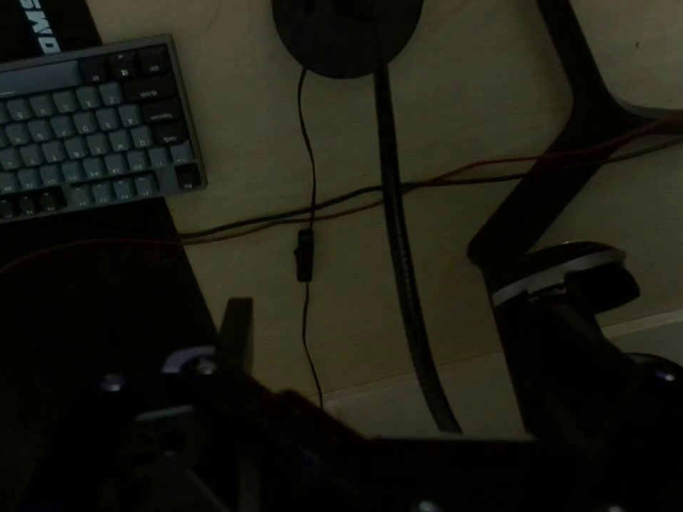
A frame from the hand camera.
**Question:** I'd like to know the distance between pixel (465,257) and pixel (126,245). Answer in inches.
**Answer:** 14.4 in

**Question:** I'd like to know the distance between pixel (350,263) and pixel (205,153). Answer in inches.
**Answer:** 7.7 in

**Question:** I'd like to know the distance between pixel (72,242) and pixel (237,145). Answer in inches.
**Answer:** 7.8 in

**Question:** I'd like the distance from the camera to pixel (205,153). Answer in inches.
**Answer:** 19.0 in

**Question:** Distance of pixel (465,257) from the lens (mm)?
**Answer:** 594 mm

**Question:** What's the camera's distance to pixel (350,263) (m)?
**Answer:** 0.577 m

